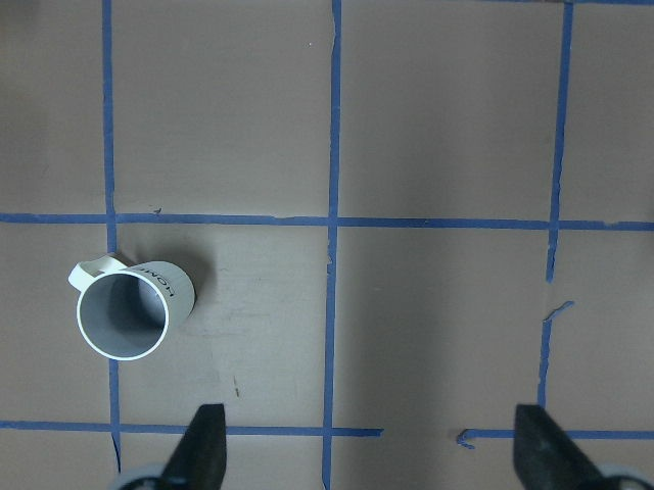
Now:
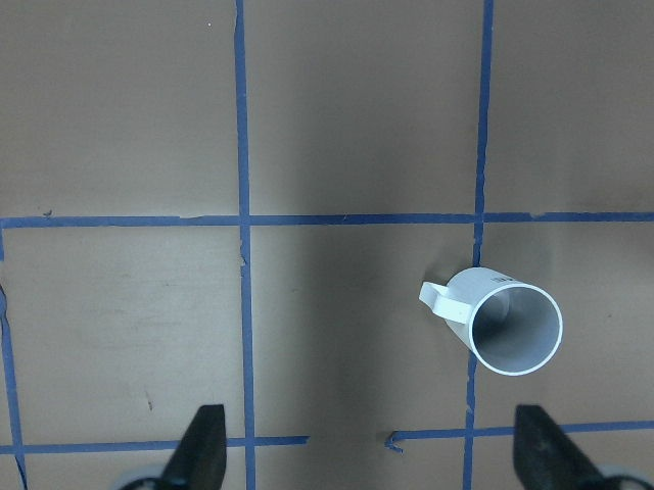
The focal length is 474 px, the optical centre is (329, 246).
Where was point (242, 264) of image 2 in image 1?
[329, 262]
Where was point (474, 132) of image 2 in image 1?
[551, 143]
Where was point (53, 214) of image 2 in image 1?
[162, 212]
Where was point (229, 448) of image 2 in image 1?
[309, 437]
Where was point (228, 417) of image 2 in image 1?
[308, 406]
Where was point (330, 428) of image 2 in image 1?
[404, 422]
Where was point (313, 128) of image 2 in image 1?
[399, 137]
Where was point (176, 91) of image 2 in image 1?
[277, 103]
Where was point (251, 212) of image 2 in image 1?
[339, 214]
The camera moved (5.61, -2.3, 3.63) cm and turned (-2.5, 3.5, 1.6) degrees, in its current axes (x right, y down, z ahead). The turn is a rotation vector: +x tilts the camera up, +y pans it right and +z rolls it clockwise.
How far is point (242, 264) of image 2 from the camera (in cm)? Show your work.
Match in image 1: (329, 262)
Lens distortion: small
Corrected for the turn = (329, 262) rotated by (2.5, -3.5, -1.6) degrees = (300, 242)
Parallax in x = 300 - 242 = 58 px
Pixels from centre = 300 - 329 = -29 px
Depth = (focal length * move right - pixels from centre * move ahead) / parallax = (474 * 5.61 - (-29) * 3.63) / 58 = (2659.14 - (-105.27)) / 58 = 2764.41 / 58 = 47.7 cm
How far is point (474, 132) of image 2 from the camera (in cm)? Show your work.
Match in image 1: (551, 143)
Lens distortion: small
Corrected for the turn = (551, 143) rotated by (2.5, -3.5, -1.6) degrees = (516, 118)
Parallax in x = 516 - 474 = 42 px
Pixels from centre = 516 - 329 = 187 px
Depth = (focal length * move right - pixels from centre * move ahead) / parallax = (474 * 5.61 - 187 * 3.63) / 42 = (2659.14 - 678.81) / 42 = 1980.33 / 42 = 47.2 cm
